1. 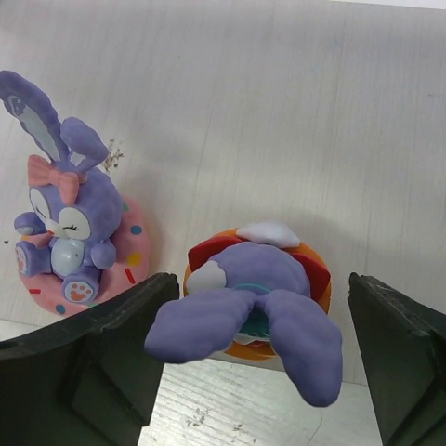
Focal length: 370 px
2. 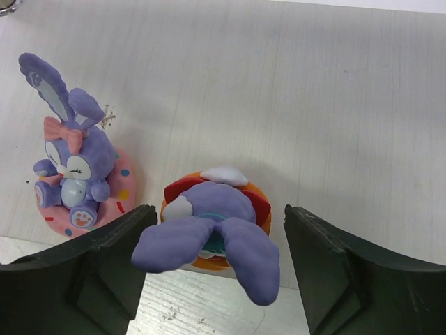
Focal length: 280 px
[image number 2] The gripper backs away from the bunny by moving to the right.
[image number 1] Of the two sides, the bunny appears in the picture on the left.
